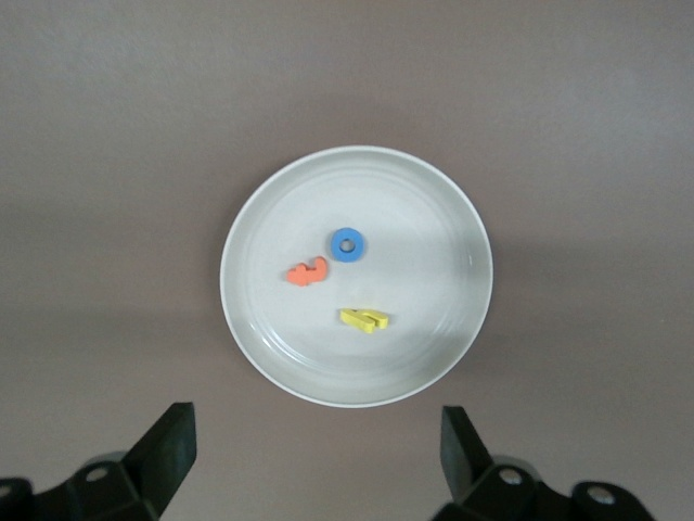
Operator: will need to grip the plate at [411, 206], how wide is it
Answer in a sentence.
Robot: Width-wise, the plate at [411, 206] comes in at 8 in.
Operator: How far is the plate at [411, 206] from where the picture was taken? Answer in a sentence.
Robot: The depth of the plate at [411, 206] is 12 in.
